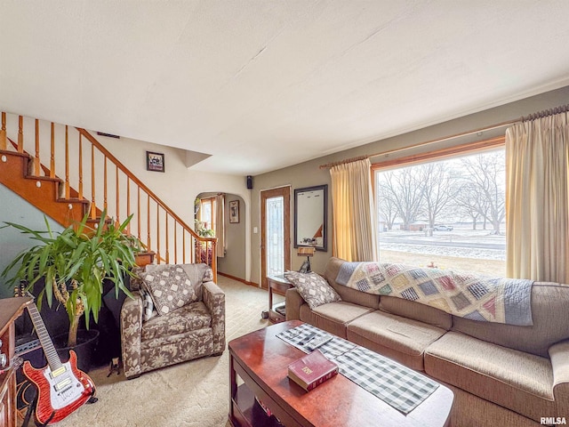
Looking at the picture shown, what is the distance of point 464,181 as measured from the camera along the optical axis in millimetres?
2410

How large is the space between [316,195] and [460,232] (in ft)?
6.20

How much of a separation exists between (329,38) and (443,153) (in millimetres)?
1797

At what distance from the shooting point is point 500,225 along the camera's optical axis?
7.22ft

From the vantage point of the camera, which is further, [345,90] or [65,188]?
[65,188]

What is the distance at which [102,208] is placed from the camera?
342 centimetres

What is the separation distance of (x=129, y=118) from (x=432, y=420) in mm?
3070

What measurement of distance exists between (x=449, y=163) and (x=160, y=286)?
3.20m

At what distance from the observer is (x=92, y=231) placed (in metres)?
2.68

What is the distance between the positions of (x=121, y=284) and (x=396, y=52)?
8.44 feet

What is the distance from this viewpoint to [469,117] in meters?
2.28

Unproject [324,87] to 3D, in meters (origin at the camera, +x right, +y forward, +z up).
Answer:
(0.29, 1.81, 0.93)

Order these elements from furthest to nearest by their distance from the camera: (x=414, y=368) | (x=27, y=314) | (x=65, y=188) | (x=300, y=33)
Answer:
1. (x=65, y=188)
2. (x=27, y=314)
3. (x=414, y=368)
4. (x=300, y=33)

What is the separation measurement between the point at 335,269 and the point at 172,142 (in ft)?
8.45

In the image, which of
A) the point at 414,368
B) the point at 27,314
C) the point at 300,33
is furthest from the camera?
the point at 27,314

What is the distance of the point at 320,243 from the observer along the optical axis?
3.66 metres

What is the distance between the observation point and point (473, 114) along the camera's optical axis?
2.25 meters

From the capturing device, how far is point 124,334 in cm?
203

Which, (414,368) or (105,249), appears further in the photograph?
(105,249)

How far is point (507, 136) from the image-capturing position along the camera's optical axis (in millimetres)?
2031

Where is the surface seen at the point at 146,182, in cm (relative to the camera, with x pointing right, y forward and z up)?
(-224, 396, 50)

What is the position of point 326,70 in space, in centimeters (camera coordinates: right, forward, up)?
(28, 161, 94)

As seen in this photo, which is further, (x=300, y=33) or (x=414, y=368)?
(x=414, y=368)
